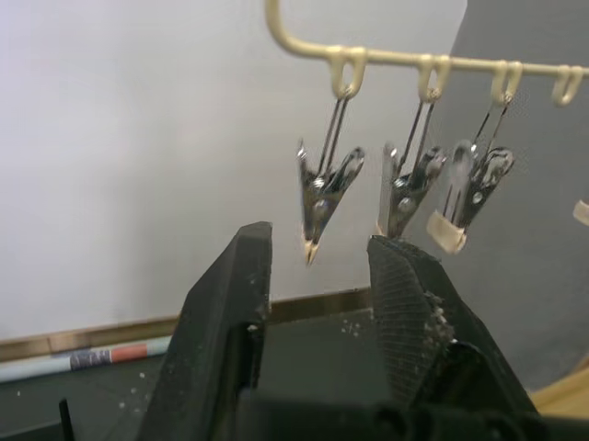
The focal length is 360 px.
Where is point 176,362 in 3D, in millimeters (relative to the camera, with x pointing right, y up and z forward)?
(-20, -24, 61)

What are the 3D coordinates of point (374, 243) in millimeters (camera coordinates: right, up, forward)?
(22, -7, 103)

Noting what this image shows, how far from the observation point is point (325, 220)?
0.729 feet

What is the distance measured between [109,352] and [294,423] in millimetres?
983

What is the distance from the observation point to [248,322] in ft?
0.210

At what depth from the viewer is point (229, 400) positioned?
5.6cm

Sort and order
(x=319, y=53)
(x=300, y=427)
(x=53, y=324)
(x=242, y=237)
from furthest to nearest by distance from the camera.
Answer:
(x=53, y=324)
(x=319, y=53)
(x=242, y=237)
(x=300, y=427)

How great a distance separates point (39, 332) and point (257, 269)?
999mm

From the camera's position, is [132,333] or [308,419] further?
[132,333]

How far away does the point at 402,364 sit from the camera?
0.244ft

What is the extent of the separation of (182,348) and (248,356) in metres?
0.012

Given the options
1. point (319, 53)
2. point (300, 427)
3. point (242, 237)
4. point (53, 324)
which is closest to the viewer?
point (300, 427)

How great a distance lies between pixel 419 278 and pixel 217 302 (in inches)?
1.62

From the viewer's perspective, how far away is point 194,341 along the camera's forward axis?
0.206ft

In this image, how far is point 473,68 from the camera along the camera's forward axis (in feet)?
0.721

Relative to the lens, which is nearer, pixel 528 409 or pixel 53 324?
pixel 528 409

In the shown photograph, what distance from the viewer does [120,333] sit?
897mm

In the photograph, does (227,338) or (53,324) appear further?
(53,324)

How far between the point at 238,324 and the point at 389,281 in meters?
0.041

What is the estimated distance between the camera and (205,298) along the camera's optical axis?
7.1 cm

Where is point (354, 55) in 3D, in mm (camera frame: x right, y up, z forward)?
(30, 83, 181)

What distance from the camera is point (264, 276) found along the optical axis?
7.4cm

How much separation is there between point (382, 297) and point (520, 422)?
0.151 ft
